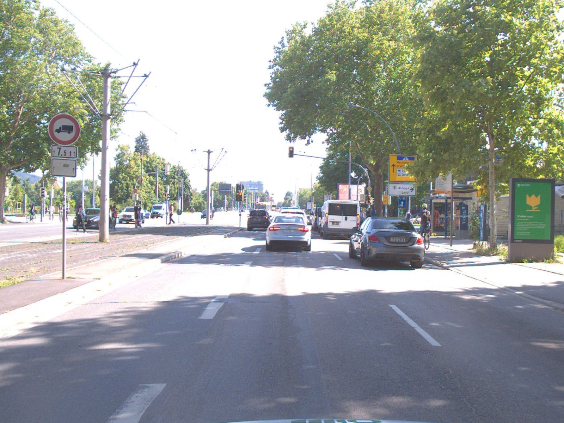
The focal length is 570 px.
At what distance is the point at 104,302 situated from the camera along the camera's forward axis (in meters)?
9.85

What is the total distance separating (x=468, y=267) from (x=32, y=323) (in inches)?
486

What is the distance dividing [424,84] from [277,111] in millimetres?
18194

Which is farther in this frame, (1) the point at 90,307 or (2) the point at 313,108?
(2) the point at 313,108

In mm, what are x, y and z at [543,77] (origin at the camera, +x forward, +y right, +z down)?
(19409, 9094, -4450)

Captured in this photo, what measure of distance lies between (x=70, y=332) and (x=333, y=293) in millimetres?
5079

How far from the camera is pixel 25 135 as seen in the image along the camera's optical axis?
154 feet

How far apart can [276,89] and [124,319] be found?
1390 inches

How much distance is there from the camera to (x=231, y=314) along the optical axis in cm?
839

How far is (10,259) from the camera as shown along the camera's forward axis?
1692cm

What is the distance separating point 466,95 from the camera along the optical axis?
63.3ft

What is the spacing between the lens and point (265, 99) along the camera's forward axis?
44.0m

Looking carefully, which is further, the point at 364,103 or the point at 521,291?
the point at 364,103

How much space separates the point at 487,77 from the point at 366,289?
10.3 m

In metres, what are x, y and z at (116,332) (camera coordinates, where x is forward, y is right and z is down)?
(7.36, -2.11, 1.48)

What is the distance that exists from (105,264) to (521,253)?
1234 centimetres

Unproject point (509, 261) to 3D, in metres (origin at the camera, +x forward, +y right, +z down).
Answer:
(17.45, 7.08, 1.49)

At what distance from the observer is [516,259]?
1718 cm

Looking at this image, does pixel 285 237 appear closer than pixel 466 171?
No

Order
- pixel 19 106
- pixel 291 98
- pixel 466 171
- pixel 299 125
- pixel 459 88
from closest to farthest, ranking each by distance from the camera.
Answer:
1. pixel 459 88
2. pixel 466 171
3. pixel 291 98
4. pixel 299 125
5. pixel 19 106

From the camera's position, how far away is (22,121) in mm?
49518

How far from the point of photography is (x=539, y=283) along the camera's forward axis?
1265 cm

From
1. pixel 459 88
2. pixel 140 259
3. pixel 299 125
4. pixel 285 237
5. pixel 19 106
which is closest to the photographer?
pixel 140 259
